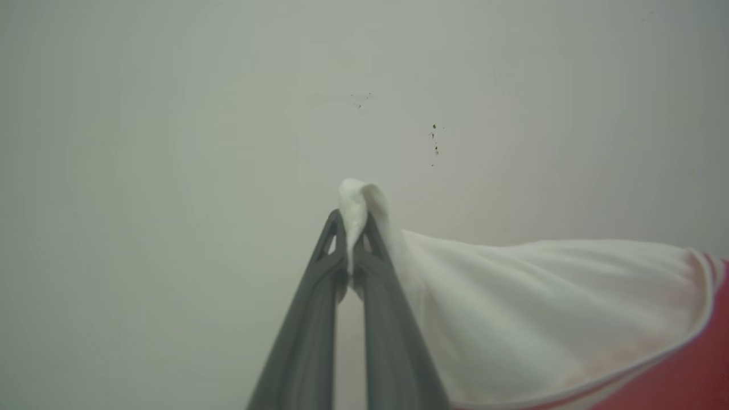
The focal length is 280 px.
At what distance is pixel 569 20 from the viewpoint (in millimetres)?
453

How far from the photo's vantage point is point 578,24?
45.2 cm

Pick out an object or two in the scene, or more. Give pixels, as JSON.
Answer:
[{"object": "plain pale wall", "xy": [228, 114]}]
